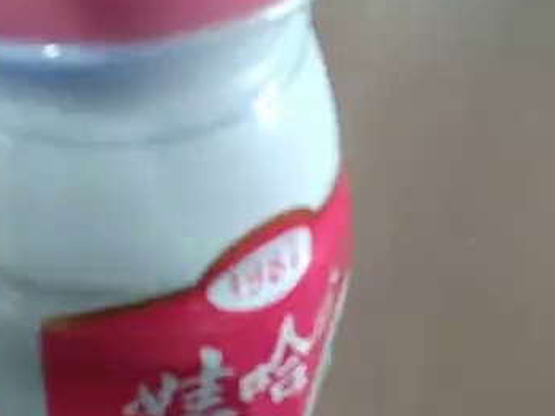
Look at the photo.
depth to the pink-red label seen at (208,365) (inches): 2.5
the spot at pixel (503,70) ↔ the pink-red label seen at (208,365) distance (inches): 13.3
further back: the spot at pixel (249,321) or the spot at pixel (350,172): spot at pixel (350,172)
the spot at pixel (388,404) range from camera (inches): 8.6
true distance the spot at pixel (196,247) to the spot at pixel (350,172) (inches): 9.6
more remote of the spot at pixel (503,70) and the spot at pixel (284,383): spot at pixel (503,70)
